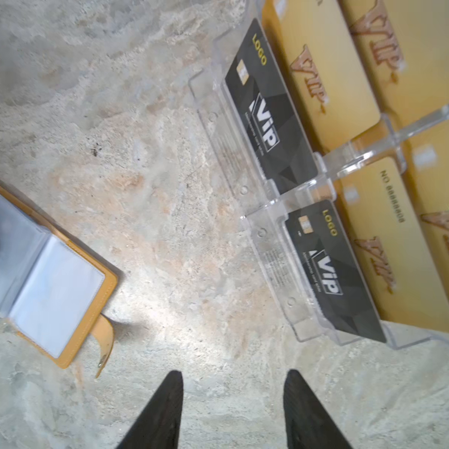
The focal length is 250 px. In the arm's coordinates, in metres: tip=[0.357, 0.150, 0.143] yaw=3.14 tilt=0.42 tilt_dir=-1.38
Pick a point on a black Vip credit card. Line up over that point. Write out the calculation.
Black Vip credit card: at (254, 81)
Going straight down, the gripper lands at: (244, 289)
Offset right in the picture ≈ 0.009 m
Offset up in the picture ≈ 0.141 m
Picture right, in the arm's axes = (cos(yaw), sin(yaw)) = (cos(3.14), sin(3.14)) = (-1.000, 0.002)
Picture up, in the arm's axes = (-sin(yaw), cos(yaw)) = (-0.002, -1.000)
Move = offset right × picture right + offset up × picture up = 0.009 × (-1.000, 0.002) + 0.141 × (-0.002, -1.000) = (-0.009, -0.141) m
Target = tip + move = (0.357, 0.150) + (-0.009, -0.141) = (0.348, 0.009) m
Distance to move = √((-0.009)² + (-0.141)²) = 0.141 m
Lined up to begin with (within 0.02 m)? 0.141 ≥ 0.02, so no
